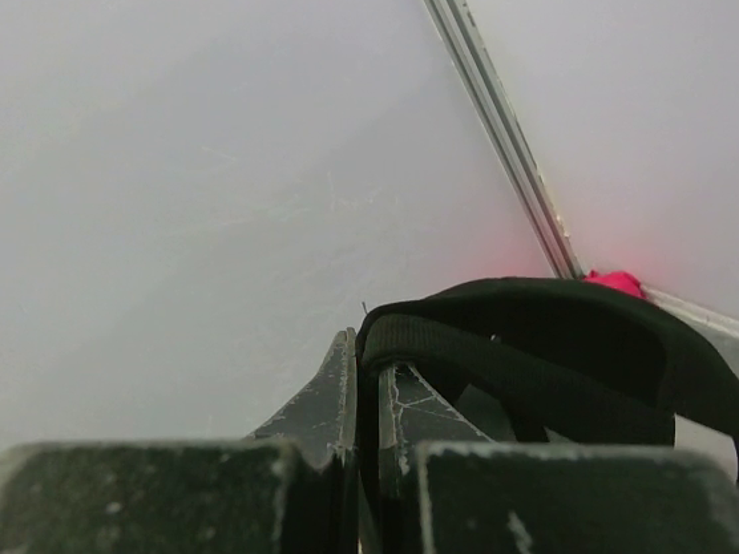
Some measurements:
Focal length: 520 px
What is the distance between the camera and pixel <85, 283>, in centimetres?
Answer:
56.8 centimetres
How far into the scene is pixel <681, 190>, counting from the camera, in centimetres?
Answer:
53.8 centimetres
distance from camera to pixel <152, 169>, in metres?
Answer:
0.569 metres
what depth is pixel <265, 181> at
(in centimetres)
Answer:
62.1 centimetres
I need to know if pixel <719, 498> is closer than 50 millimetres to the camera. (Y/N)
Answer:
Y
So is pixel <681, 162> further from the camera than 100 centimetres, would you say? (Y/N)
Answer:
N
